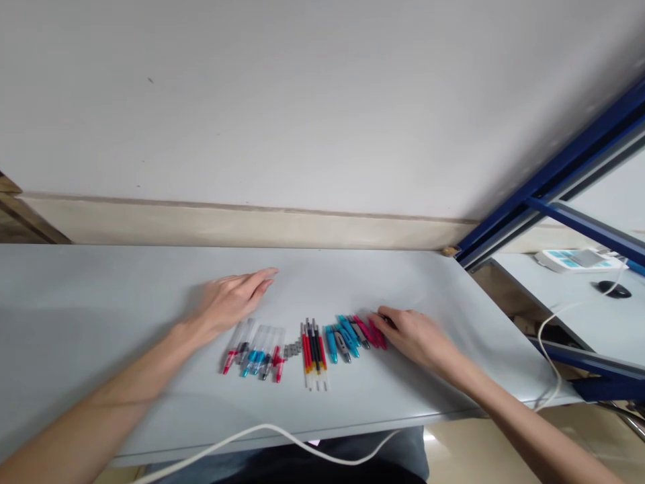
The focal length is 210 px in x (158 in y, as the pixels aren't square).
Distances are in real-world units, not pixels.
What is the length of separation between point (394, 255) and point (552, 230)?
0.551 meters

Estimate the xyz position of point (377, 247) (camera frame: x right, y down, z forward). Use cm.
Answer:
(14.1, 1.8, 54.3)

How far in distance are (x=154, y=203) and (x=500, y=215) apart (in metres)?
0.720

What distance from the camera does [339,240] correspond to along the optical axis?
50.6 centimetres

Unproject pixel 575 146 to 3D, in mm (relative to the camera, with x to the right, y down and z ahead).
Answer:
(413, -206, 343)

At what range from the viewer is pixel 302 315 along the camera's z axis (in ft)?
1.212

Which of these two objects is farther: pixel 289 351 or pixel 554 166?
pixel 554 166

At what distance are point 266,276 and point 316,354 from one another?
0.566 ft

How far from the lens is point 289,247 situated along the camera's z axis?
52.6 cm

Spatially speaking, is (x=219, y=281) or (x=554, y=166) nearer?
(x=219, y=281)

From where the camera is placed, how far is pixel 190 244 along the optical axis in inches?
20.05

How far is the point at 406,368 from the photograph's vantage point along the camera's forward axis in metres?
0.317

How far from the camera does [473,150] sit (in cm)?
38.5

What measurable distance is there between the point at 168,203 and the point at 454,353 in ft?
1.903

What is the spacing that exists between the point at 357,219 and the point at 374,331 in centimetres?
28.4

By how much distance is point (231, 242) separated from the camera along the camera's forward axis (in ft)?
1.658

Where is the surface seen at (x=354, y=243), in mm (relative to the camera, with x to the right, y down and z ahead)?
(78, 5, 519)

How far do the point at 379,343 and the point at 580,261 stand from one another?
2.173 ft

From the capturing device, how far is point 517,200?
0.425 metres

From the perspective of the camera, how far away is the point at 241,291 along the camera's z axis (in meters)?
0.294
